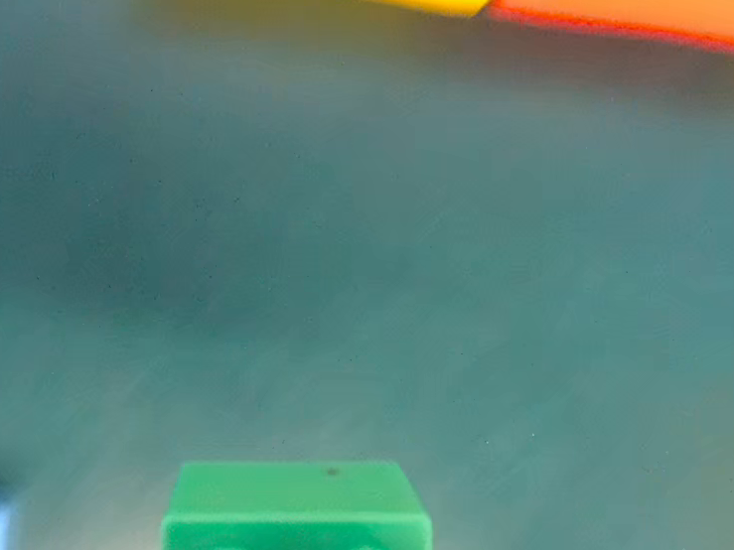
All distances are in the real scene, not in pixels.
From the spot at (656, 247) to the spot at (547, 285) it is 0.042 m.
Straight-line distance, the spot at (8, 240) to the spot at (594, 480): 0.206 m.
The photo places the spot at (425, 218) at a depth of 0.228 m.
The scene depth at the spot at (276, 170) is 0.217 m.
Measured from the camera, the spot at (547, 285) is 0.238 m away.
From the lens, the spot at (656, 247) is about 0.248 m away.
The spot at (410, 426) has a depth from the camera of 0.223 m.
